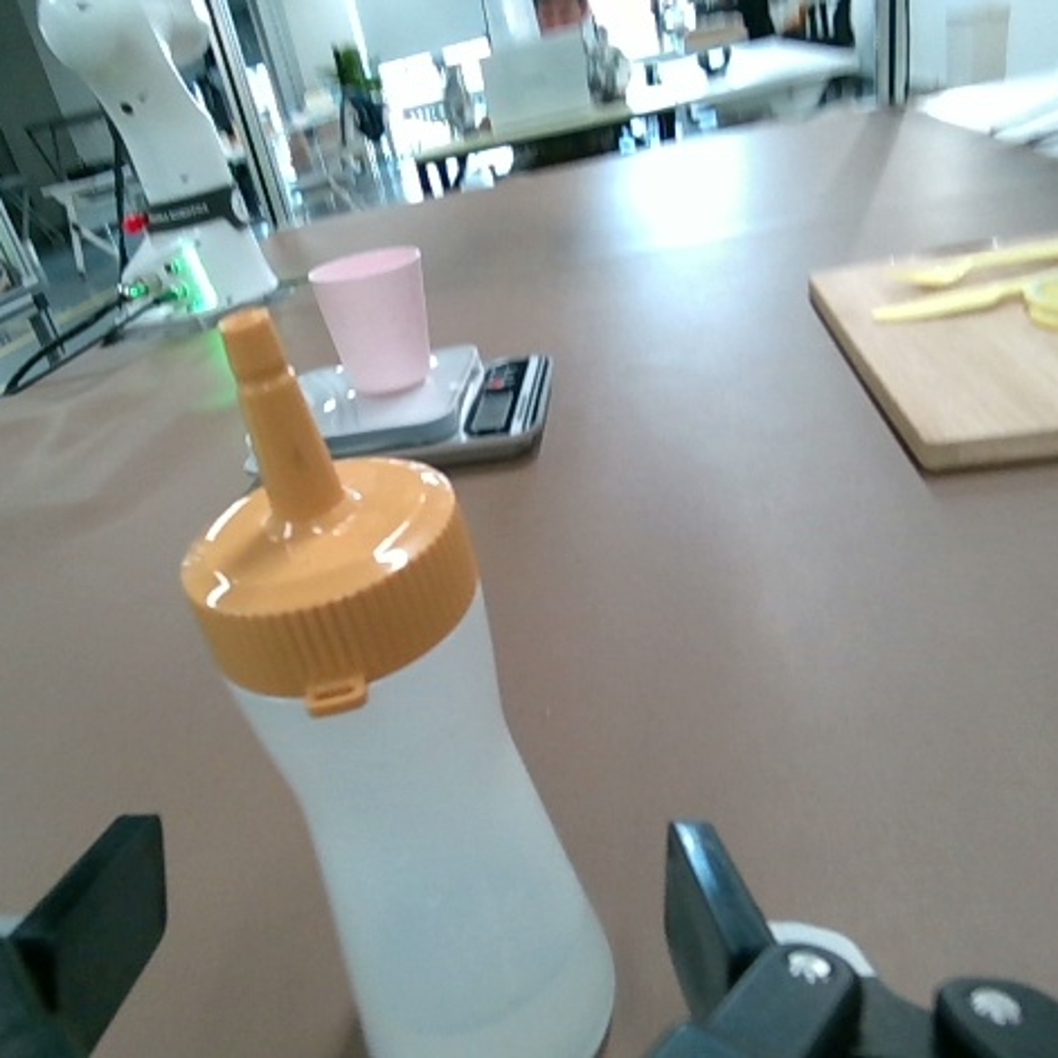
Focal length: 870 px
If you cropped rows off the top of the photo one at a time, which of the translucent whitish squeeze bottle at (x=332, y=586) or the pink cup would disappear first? the pink cup
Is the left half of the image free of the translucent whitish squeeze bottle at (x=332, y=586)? no
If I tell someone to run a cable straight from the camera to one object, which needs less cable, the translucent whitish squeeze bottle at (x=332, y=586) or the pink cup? the translucent whitish squeeze bottle
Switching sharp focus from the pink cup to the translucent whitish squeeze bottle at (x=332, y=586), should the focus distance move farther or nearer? nearer
